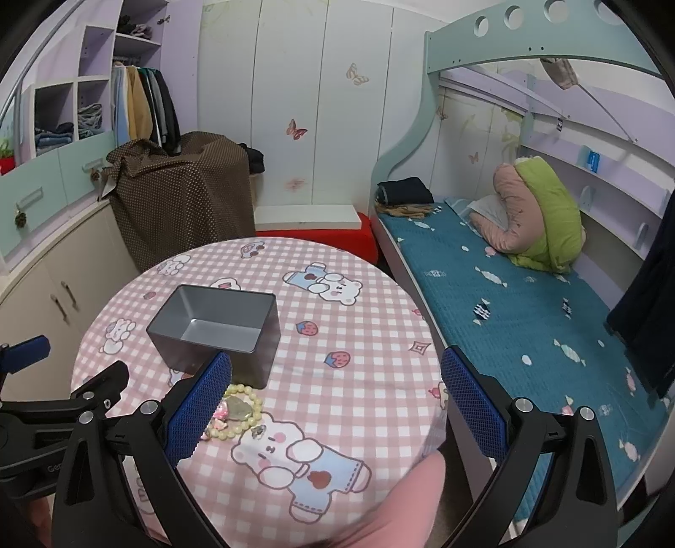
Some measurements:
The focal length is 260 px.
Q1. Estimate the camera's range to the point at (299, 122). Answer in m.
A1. I'd say 1.37 m.

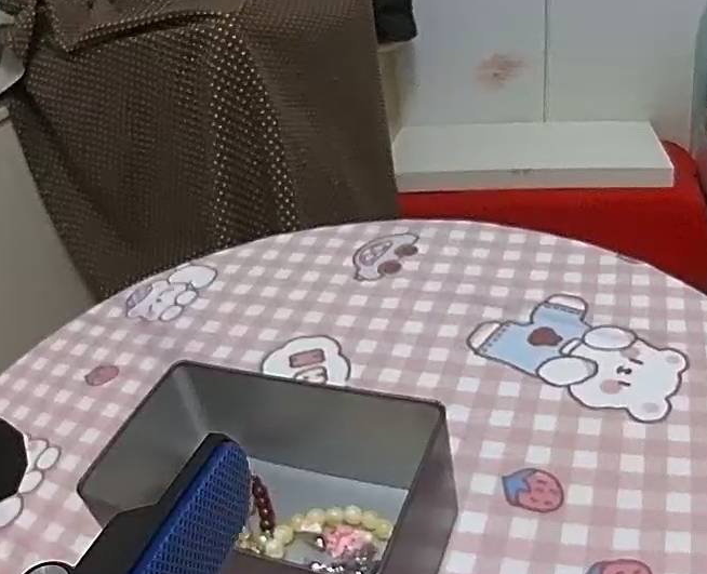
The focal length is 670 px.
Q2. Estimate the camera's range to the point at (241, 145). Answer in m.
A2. I'd say 0.94 m.

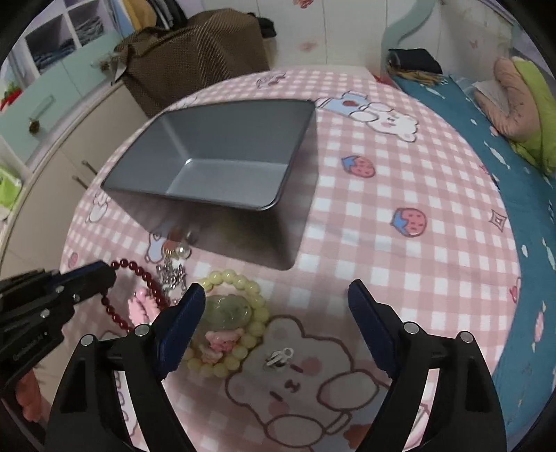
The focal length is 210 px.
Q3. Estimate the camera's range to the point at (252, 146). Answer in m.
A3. I'd say 0.18 m.

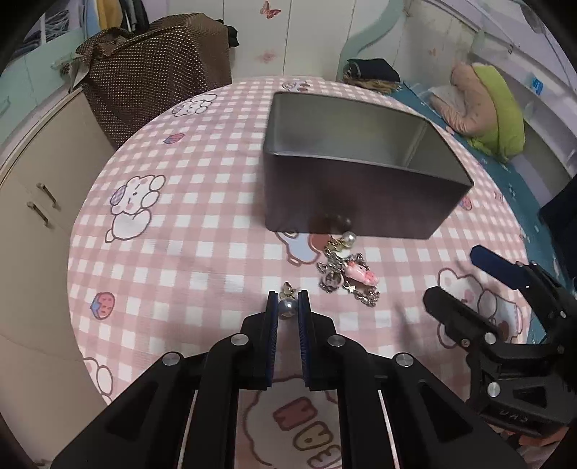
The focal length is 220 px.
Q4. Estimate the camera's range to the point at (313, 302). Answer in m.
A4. I'd say 0.14 m.

